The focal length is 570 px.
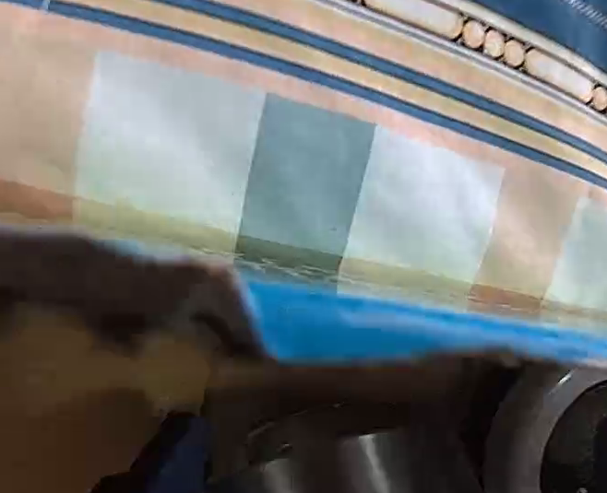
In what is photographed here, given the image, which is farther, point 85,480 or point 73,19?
point 85,480

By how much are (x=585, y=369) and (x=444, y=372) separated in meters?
0.04

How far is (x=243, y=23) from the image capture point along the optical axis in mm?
123

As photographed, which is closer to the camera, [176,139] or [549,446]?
[176,139]

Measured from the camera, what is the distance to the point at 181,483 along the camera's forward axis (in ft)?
0.33

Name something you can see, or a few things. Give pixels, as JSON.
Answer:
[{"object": "white jar", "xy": [581, 456]}]

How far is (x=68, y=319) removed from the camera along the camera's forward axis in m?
0.13

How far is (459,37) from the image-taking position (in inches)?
5.59

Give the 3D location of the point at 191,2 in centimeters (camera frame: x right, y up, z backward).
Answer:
(-2.7, 5.5, -11.9)

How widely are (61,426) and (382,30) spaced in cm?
13.2

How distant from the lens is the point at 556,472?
0.476 ft

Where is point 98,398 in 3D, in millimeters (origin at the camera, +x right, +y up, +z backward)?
(-55, -39, -139)

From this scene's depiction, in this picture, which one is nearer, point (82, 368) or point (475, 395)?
point (82, 368)

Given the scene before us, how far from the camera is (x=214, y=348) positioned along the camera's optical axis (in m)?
0.14

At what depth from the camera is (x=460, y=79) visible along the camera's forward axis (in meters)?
0.14

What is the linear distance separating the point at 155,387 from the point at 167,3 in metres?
0.09

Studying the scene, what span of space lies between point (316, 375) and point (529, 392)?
0.06 metres

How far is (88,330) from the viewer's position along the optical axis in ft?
0.45
